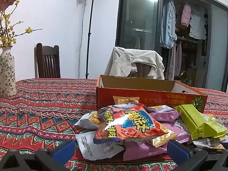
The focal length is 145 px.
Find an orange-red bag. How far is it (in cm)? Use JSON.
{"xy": [132, 125], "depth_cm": 20.5}
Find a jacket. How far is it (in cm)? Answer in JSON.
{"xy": [133, 61], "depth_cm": 131.4}
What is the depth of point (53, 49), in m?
1.07
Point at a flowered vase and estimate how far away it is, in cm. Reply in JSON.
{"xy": [7, 71], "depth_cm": 39.5}
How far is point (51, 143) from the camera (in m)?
0.23
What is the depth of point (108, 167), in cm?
18.8
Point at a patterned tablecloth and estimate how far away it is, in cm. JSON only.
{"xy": [26, 111], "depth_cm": 30.9}
